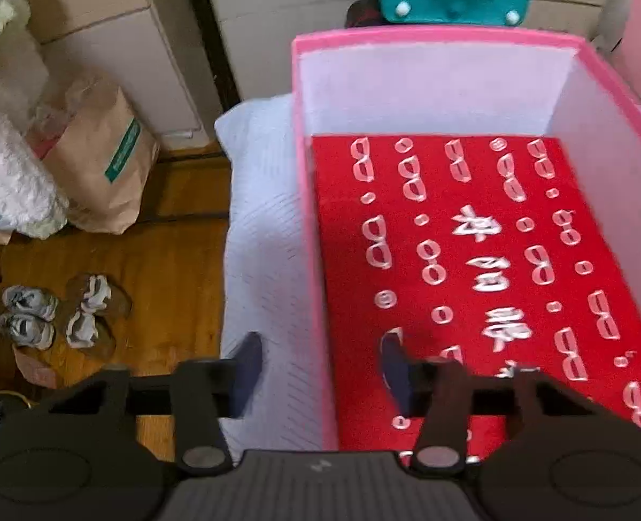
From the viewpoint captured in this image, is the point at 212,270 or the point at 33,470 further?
the point at 212,270

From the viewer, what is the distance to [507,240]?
0.764 ft

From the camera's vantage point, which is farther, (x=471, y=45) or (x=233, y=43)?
(x=233, y=43)

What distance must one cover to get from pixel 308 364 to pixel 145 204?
110.2 cm

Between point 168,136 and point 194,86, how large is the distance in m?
0.196

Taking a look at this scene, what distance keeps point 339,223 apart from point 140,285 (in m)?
0.968

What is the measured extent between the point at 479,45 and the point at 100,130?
2.777ft

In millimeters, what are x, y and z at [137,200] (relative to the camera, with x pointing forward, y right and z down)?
(920, -461, -148)

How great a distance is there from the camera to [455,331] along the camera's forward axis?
0.206 metres

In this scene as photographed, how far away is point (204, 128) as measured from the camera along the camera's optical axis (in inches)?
46.03

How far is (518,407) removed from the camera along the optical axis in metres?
0.075

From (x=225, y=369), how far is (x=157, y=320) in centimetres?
99.7

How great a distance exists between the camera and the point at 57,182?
28.83 inches

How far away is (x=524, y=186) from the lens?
251mm

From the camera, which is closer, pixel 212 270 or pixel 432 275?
pixel 432 275

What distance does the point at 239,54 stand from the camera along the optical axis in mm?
847

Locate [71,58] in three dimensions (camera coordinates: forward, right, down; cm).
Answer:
(84.5, -69.4, -55.7)

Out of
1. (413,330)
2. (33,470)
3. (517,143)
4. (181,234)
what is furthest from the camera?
(181,234)

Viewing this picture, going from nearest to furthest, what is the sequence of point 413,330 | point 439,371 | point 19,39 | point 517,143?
point 439,371
point 413,330
point 517,143
point 19,39

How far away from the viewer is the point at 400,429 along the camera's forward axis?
178 mm

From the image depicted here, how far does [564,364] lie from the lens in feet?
0.627

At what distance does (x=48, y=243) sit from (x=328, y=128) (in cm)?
128.2

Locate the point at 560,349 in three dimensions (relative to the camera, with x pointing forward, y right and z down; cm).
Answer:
(19.6, 13.8, 5.2)
